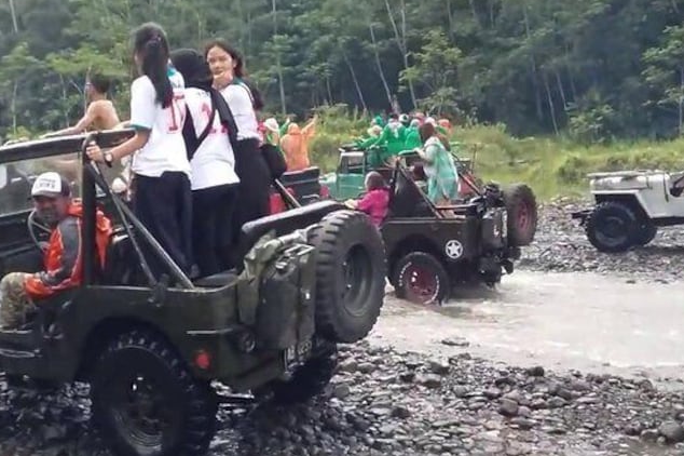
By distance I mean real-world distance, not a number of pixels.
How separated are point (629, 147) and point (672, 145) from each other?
60.0 inches

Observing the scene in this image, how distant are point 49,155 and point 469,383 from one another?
10.9 ft

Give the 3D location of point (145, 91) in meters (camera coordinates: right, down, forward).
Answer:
(-1.06, -0.73, 6.24)

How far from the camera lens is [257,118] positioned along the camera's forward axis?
7.29 metres

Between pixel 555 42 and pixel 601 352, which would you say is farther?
pixel 555 42

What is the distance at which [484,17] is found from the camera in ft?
138

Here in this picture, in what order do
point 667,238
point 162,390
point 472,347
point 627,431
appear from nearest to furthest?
point 162,390 < point 627,431 < point 472,347 < point 667,238

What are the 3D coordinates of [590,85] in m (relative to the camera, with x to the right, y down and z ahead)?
(8.27, -4.72, 38.77)

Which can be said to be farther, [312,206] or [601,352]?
[601,352]

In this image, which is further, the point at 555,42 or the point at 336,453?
the point at 555,42

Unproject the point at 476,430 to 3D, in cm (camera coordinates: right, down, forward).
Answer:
(82, 123, 709)

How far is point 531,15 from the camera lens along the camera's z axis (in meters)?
39.7

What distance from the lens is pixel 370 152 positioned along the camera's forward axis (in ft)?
55.6

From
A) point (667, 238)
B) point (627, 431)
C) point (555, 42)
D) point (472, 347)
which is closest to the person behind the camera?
point (627, 431)

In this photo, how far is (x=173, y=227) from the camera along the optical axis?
6.38 meters

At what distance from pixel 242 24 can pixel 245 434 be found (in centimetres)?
3863

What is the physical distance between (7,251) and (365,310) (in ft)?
7.02

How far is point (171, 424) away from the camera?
6041 millimetres

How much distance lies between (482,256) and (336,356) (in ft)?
19.9

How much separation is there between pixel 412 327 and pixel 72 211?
5.81m

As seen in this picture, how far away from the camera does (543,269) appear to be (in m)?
16.5

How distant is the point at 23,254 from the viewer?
682 cm

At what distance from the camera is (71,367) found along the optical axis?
6293 millimetres
